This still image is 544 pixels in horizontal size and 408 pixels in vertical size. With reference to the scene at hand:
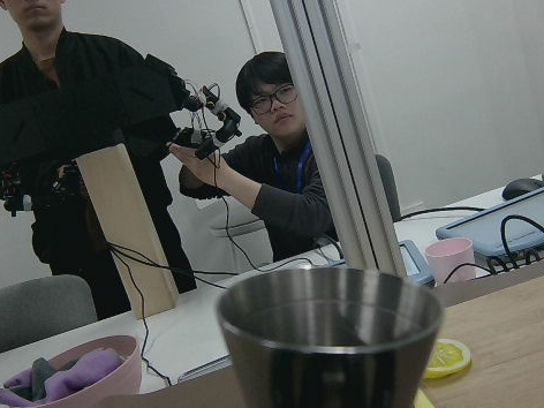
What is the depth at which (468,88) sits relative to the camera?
101.16 inches

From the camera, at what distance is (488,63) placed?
2.56 m

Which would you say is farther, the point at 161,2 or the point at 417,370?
the point at 161,2

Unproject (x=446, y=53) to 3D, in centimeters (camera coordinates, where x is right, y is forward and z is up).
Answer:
(83.0, 252.9, 71.6)

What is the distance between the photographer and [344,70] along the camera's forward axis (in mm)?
572

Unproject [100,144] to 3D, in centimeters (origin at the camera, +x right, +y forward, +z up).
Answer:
(-37.3, 117.3, 12.9)

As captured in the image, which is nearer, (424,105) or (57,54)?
(57,54)

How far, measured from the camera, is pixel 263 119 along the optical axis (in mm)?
1311

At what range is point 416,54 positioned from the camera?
8.244ft

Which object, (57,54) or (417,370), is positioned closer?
(417,370)

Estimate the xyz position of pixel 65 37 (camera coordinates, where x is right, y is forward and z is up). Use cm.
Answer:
(-58.6, 152.3, 47.2)

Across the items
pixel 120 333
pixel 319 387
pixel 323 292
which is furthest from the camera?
pixel 120 333

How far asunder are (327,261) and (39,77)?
0.97 m

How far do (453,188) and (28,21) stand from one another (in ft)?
6.61

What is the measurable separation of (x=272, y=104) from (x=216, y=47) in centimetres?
124.8

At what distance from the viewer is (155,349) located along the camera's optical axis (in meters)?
1.04

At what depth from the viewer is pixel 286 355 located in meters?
0.10

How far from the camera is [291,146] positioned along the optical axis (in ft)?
4.64

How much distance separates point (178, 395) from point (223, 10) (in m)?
2.07

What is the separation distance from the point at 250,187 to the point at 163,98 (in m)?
0.28

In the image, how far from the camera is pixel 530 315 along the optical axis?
1.687 ft

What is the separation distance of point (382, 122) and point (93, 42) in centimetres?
143.1

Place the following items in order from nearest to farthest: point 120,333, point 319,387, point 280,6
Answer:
point 319,387
point 280,6
point 120,333
